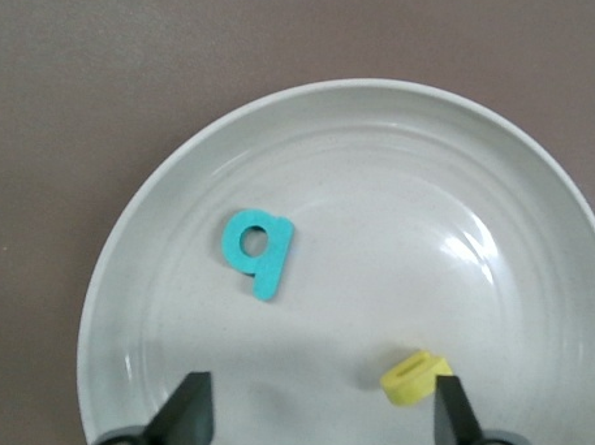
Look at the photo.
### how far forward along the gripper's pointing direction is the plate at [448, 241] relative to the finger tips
Roughly 4.3 centimetres.

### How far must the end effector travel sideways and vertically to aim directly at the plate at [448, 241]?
4.7 centimetres right, then 4.4 centimetres up.

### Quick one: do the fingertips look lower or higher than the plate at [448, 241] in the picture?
Lower.

